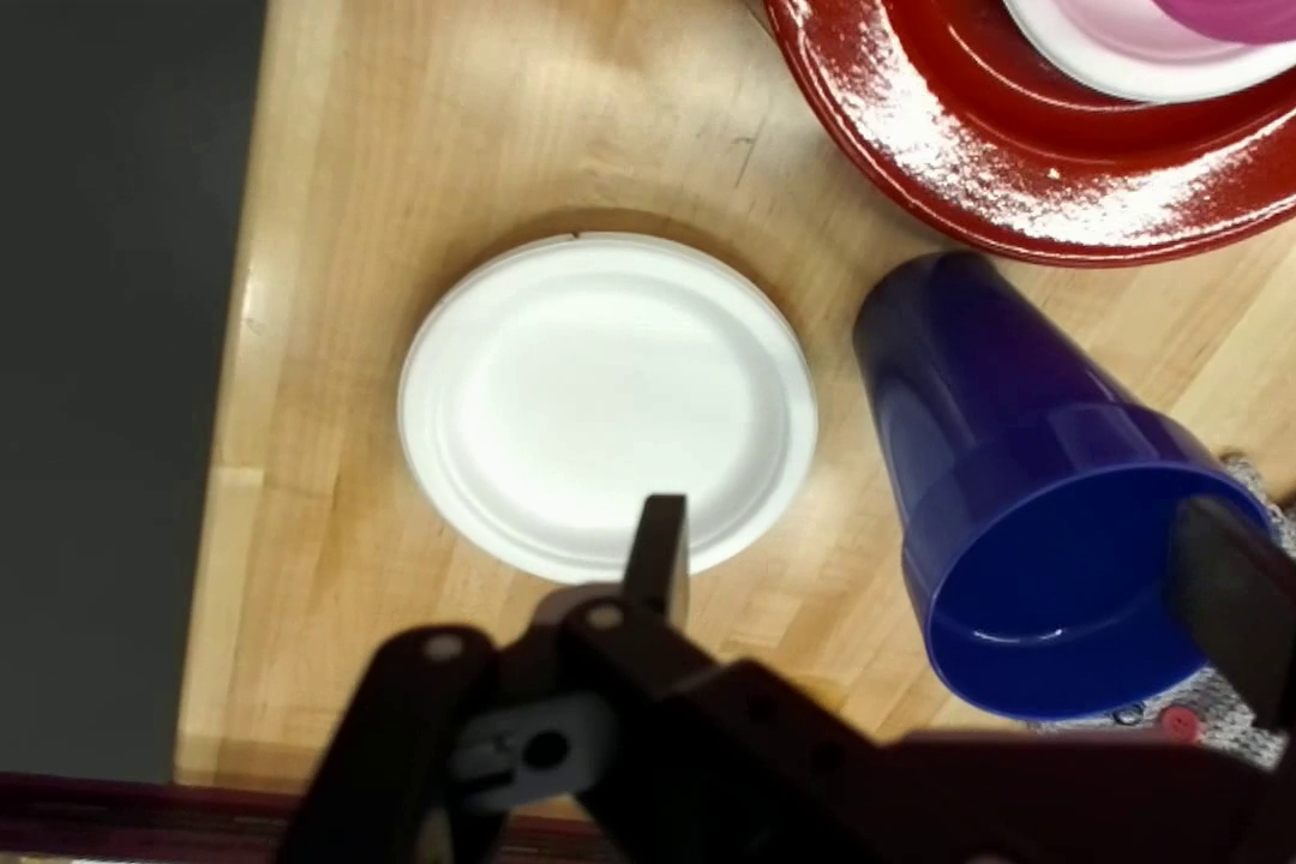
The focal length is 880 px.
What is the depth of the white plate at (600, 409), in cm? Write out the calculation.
Physical size: about 15.2 cm
Edge pixels: (397, 426), (812, 387)
Apparent size = sqrt((812 - 397)^2 + (426 - 387)^2) = 417 px
Distance = focal length * physical size / apparent size = 880 * 15.2 / 417 = 32.1 cm
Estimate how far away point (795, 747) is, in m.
0.084
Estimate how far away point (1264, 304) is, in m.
0.351
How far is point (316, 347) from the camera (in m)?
0.318
